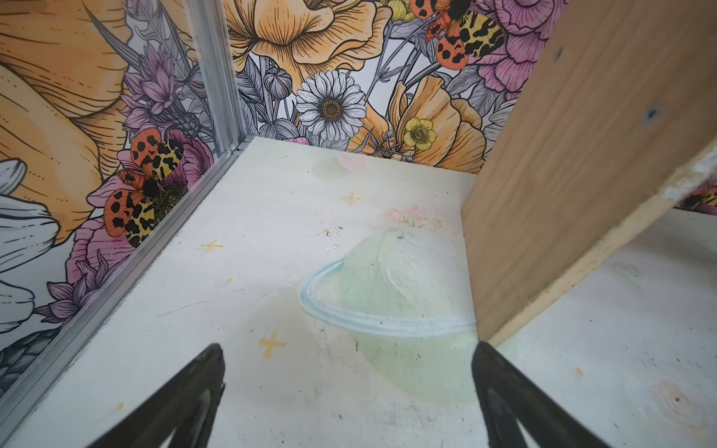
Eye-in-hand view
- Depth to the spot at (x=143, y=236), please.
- 34.4 cm
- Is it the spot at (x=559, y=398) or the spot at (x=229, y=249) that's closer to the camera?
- the spot at (x=559, y=398)
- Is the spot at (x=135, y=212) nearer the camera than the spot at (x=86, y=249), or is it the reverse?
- the spot at (x=86, y=249)
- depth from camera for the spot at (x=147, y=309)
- 24.0 cm
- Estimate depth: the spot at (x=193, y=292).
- 25.6 cm
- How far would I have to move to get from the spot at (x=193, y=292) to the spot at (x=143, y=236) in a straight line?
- 15.7 cm
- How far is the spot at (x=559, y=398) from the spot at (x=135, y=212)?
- 50.0 cm
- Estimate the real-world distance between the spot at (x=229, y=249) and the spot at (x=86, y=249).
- 14.5 cm
